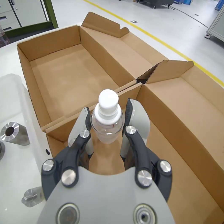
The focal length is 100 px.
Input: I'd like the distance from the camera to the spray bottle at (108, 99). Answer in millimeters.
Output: 91mm.
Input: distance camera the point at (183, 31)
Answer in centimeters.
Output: 190.2cm.
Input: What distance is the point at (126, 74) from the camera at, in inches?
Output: 9.6in.
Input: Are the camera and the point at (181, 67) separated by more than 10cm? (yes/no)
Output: Yes.
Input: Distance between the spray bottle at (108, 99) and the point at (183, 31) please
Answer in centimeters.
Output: 286.7cm.
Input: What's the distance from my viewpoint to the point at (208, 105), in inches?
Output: 10.8in.
